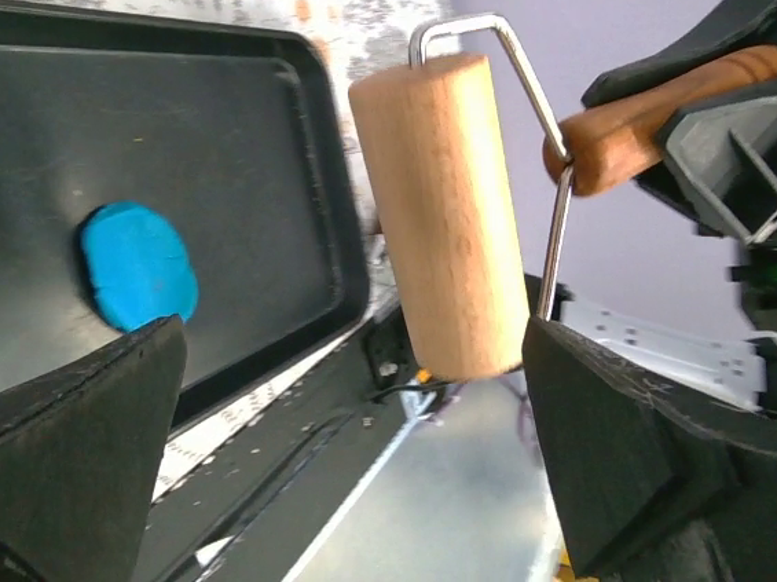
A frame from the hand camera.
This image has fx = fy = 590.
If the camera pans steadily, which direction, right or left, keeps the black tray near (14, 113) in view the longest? Left.
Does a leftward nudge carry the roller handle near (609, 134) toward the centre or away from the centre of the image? Toward the centre.
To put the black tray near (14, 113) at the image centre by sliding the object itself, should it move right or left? Right.
